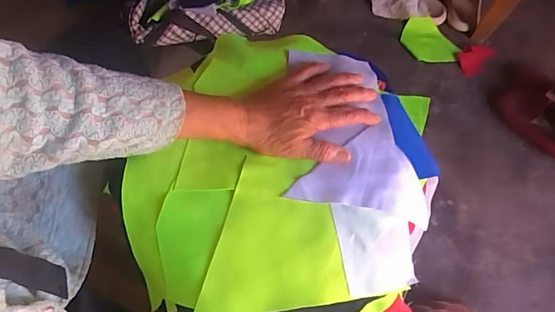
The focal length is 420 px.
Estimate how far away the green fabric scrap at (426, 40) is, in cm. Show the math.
Edge pixels: (410, 18), (452, 63)
True size ≈ 15.9 cm
Size in the image = √((452 − 410)² + (63 − 18)²) = 62 px
Depth = focal length × true size ÷ size in the image = 420 × 15.9 ÷ 62 = 107.7 cm
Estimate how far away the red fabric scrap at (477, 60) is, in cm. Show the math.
Edge pixels: (489, 46), (463, 74)
True size ≈ 9.5 cm
Size in the image = √((489 − 463)² + (74 − 46)²) = 38 px
Depth = focal length × true size ÷ size in the image = 420 × 9.5 ÷ 38 = 105.0 cm
